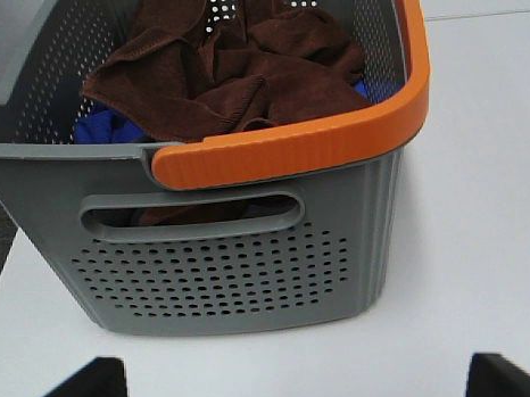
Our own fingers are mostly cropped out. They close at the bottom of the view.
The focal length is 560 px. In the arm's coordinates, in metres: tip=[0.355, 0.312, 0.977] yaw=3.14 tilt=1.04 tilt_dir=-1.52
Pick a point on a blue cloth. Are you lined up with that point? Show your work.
Blue cloth: at (106, 125)
Going straight down, the gripper lands: below the image
Gap right in the image ≈ -0.164 m
Gap up in the image ≈ 0.313 m
Image right, in the arm's axes = (cos(yaw), sin(yaw)) = (cos(3.14), sin(3.14)) = (-1.000, 0.002)
Image up, in the arm's axes = (-sin(yaw), cos(yaw)) = (-0.002, -1.000)
Move = gap right × image right + gap up × image up = -0.164 × (-1.000, 0.002) + 0.313 × (-0.002, -1.000) = (0.163, -0.313) m
New position = tip + move = (0.355, 0.312) + (0.163, -0.313) = (0.518, -0.001) m
Distance to move = √(0.163² + (-0.313)²) = 0.353 m
Lined up (within 0.02 m)? 0.353 ≥ 0.02, so no
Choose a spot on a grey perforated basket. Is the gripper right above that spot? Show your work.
Grey perforated basket: at (305, 264)
Going straight down, the gripper lands: below the image
Gap right in the image ≈ -0.004 m
Gap up in the image ≈ 0.161 m
Image right, in the arm's axes = (cos(yaw), sin(yaw)) = (cos(3.14), sin(3.14)) = (-1.000, 0.002)
Image up, in the arm's axes = (-sin(yaw), cos(yaw)) = (-0.002, -1.000)
Move = gap right × image right + gap up × image up = -0.004 × (-1.000, 0.002) + 0.161 × (-0.002, -1.000) = (0.004, -0.161) m
New position = tip + move = (0.355, 0.312) + (0.004, -0.161) = (0.359, 0.151) m
Distance to move = √(0.004² + (-0.161)²) = 0.161 m
Lined up (within 0.02 m)? 0.161 ≥ 0.02, so no
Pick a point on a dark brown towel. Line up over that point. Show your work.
Dark brown towel: at (278, 65)
Going straight down, the gripper lands: below the image
Gap right in the image ≈ -0.025 m
Gap up in the image ≈ 0.369 m
Image right, in the arm's axes = (cos(yaw), sin(yaw)) = (cos(3.14), sin(3.14)) = (-1.000, 0.002)
Image up, in the arm's axes = (-sin(yaw), cos(yaw)) = (-0.002, -1.000)
Move = gap right × image right + gap up × image up = -0.025 × (-1.000, 0.002) + 0.369 × (-0.002, -1.000) = (0.024, -0.369) m
New position = tip + move = (0.355, 0.312) + (0.024, -0.369) = (0.379, -0.057) m
Distance to move = √(0.024² + (-0.369)²) = 0.370 m
Lined up before the move (within 0.02 m)? 0.370 ≥ 0.02, so no
